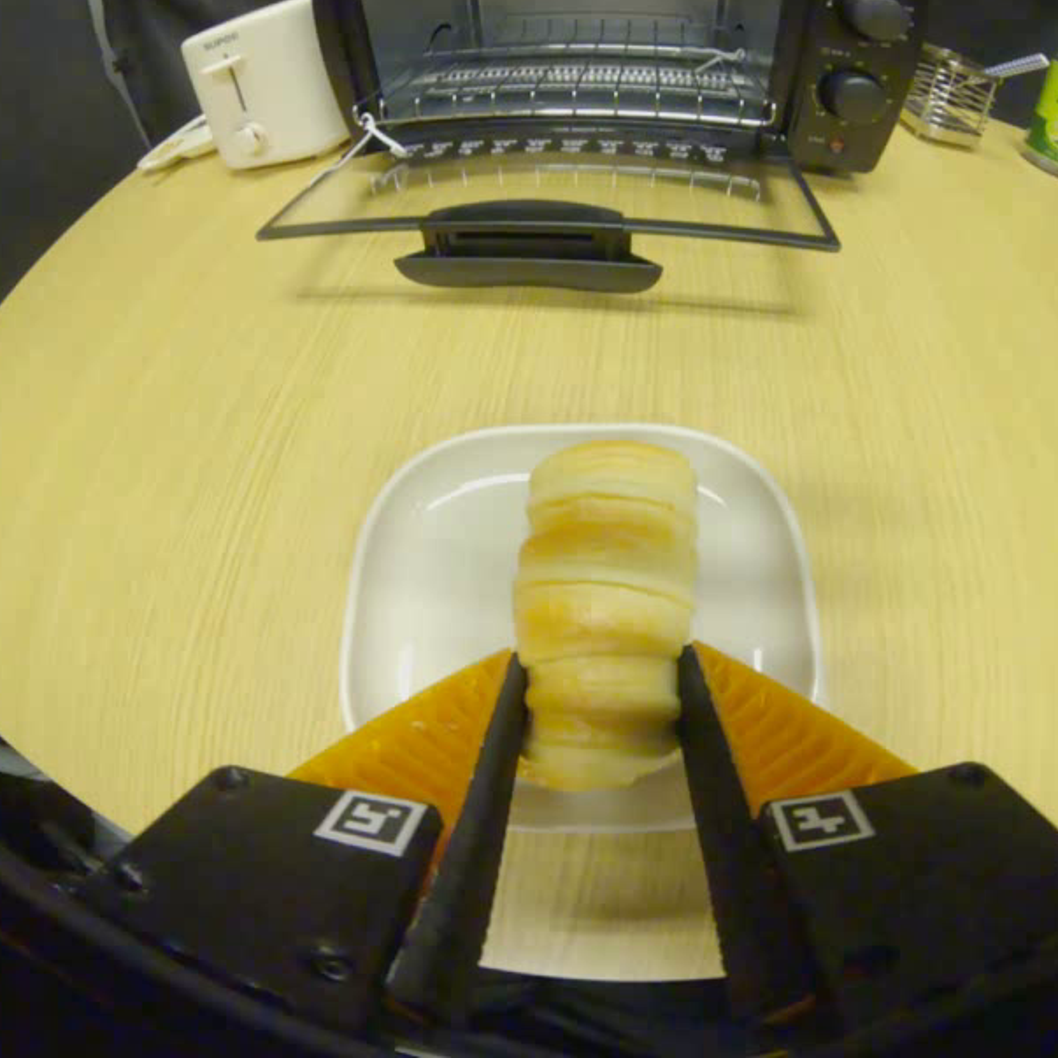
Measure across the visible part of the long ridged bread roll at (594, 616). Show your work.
Physical size ≈ 4.3 cm
Edge pixels: (511, 616), (692, 616)
Apparent size = 692 - 511 = 181 px
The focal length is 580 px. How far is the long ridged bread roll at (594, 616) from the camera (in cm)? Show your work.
Distance from the camera = focal length · physical size / apparent size = 580 · 4.3 / 181 = 13.8 cm
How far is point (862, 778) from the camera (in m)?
0.077
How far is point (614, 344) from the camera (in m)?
0.221
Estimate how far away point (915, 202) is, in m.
0.302
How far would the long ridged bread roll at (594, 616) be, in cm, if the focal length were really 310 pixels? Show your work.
Distance from the camera = focal length · physical size / apparent size = 310 · 4.3 / 181 = 7.4 cm
